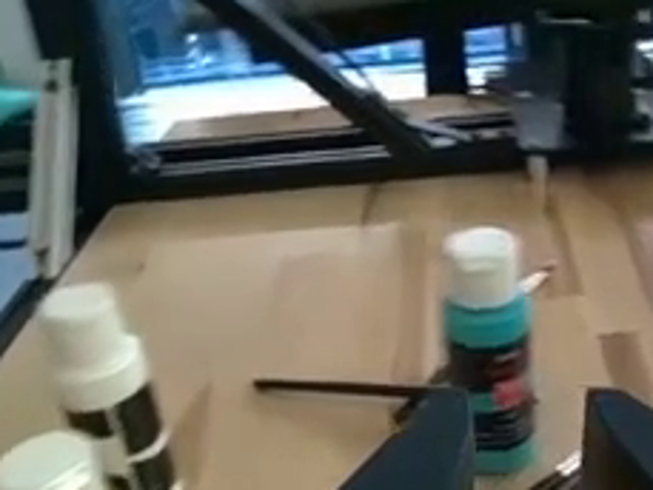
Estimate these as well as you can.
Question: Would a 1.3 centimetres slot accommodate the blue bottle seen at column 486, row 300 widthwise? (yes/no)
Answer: No

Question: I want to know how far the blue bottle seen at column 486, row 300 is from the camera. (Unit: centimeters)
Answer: 34.6 centimetres

